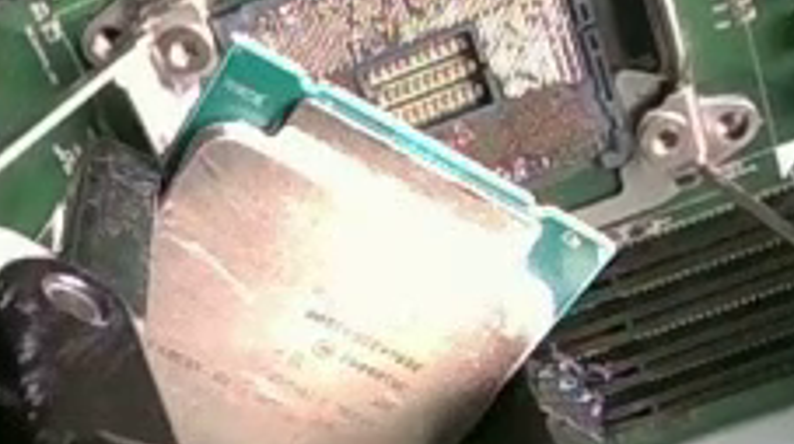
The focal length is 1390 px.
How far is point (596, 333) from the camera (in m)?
0.265
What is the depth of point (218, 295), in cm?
14.1
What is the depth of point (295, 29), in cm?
23.1
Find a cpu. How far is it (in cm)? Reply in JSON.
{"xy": [334, 319], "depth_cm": 14.2}
